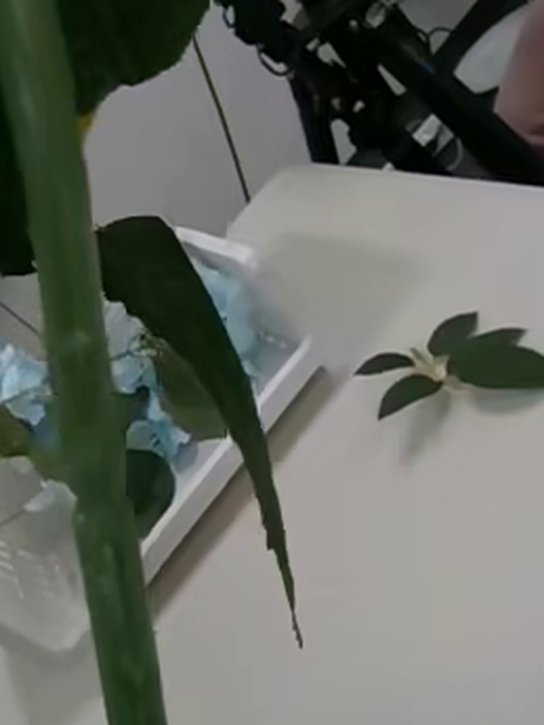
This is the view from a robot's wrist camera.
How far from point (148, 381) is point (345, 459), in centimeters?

Approximately 23.9 cm.

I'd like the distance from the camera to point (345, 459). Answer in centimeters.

Approximately 61.3 cm.

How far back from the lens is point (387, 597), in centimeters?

Approximately 50.3 cm.

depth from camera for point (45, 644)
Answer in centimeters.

Approximately 63.9 cm.

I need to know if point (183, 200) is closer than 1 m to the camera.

No.

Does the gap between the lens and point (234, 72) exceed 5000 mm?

No.

